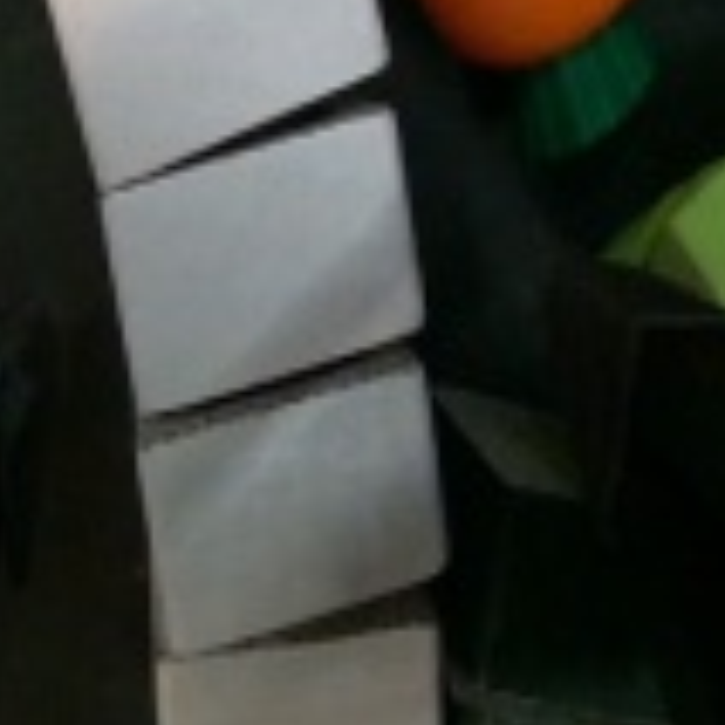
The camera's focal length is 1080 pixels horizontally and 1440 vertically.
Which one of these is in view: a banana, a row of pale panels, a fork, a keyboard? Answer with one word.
Panels
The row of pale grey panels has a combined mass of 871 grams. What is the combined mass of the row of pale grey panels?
871 grams
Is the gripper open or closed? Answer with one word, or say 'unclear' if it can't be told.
Unclear
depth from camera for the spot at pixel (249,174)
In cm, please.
Roughly 13.2 centimeters from the viewpoint.
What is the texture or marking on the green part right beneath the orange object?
Ridged, with parallel lines
